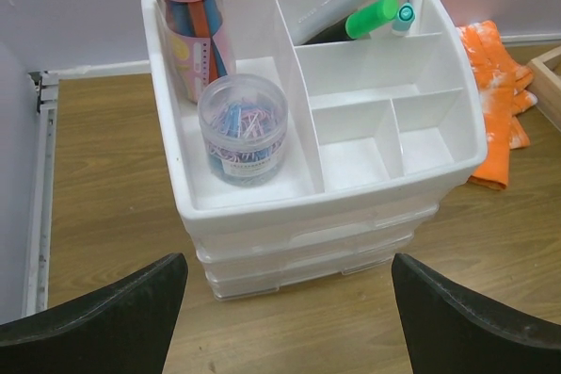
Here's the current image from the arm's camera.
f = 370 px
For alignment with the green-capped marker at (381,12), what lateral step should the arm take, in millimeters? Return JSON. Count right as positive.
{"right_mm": 60}
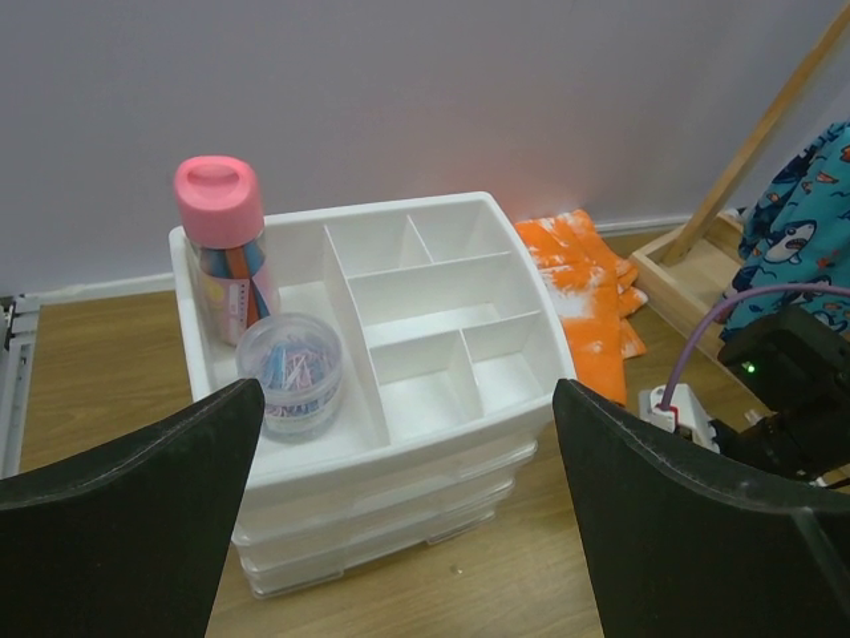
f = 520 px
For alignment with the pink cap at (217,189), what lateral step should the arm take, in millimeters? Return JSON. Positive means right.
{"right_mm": -100}
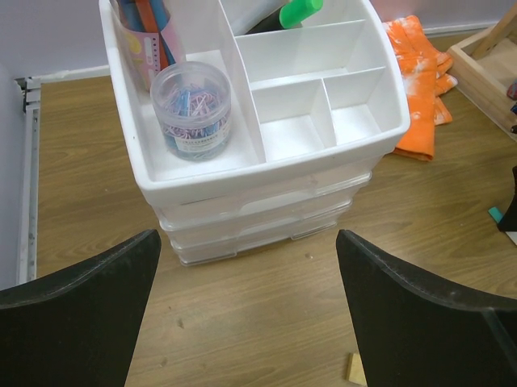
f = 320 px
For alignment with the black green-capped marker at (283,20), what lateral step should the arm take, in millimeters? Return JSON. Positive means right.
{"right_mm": 26}
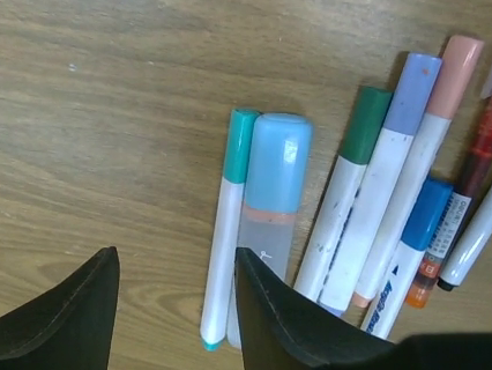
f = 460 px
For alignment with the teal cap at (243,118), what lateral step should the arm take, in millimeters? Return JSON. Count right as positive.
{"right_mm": 27}
